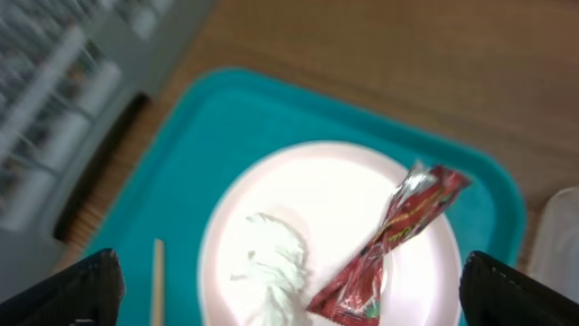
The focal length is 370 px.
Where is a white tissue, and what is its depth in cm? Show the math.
Pixel: (274, 267)
Edges: (245, 279), (305, 273)
Size in the image = √((305 - 245)² + (279 - 273)²) = 60 px
True size ≈ 4.6 cm
Depth = focal length · true size / size in the image = 370 · 4.6 / 60 = 28.4 cm
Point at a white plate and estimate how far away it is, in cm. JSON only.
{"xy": [321, 184], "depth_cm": 29.8}
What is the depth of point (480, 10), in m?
0.350
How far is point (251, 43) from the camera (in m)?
0.377
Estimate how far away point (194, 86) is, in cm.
34.6
